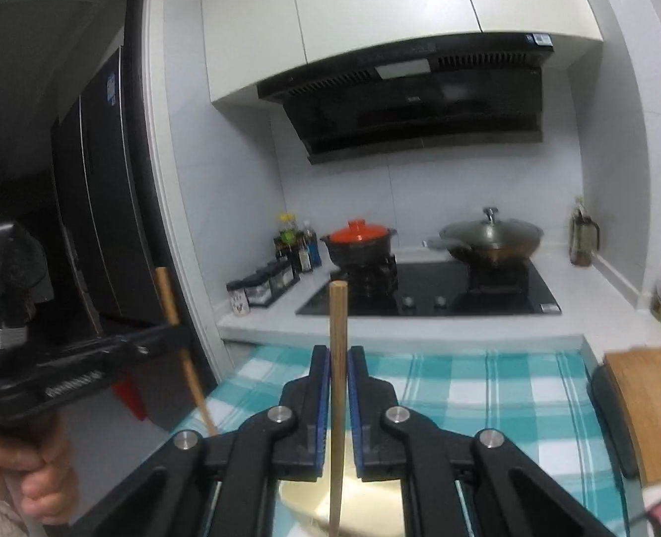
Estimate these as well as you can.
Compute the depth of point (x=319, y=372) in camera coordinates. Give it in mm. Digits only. 102
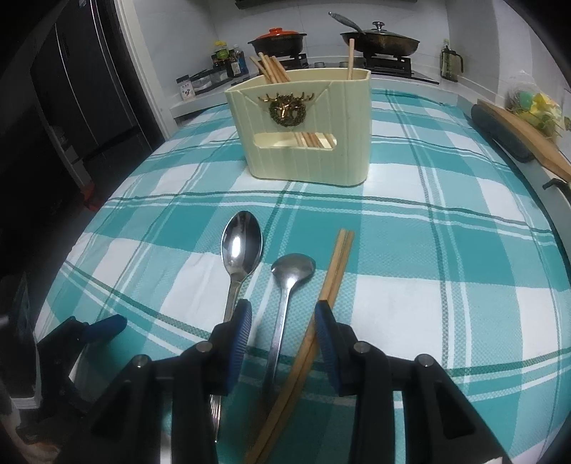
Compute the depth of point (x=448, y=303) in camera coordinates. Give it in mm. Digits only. 135
